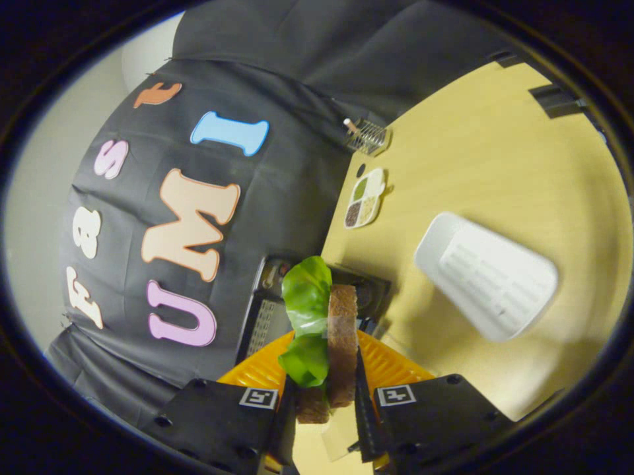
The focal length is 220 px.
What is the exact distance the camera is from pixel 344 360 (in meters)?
0.087

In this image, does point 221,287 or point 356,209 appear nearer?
point 356,209

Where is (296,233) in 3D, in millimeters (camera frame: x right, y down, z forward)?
(-69, -14, 717)

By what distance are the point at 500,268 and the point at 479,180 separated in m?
0.131

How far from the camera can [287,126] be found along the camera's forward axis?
698 millimetres

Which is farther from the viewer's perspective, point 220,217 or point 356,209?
point 220,217

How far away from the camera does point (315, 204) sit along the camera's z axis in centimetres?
72.9

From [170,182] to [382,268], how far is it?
2.457 ft

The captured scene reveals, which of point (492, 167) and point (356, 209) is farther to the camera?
point (356, 209)

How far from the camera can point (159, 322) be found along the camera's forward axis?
62.0 centimetres

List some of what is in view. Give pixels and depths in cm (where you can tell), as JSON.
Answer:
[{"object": "white tray", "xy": [487, 274], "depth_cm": 15.4}, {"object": "desk", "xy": [493, 152], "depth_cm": 17.6}, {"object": "sandwich", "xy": [340, 343], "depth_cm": 9.4}, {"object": "dark toaster oven", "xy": [269, 310], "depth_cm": 23.7}, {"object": "wire rack", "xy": [369, 135]}, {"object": "small divided dish", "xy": [365, 198], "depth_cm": 51.2}]

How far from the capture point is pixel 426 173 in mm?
323

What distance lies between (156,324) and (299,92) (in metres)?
1.246

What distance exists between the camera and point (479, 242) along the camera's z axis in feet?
0.578

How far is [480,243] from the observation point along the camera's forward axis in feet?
0.569

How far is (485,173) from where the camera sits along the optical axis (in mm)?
188

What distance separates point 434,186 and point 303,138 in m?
0.577

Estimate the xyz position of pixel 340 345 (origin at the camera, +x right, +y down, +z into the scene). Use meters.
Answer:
(0.011, 0.061, 0.093)
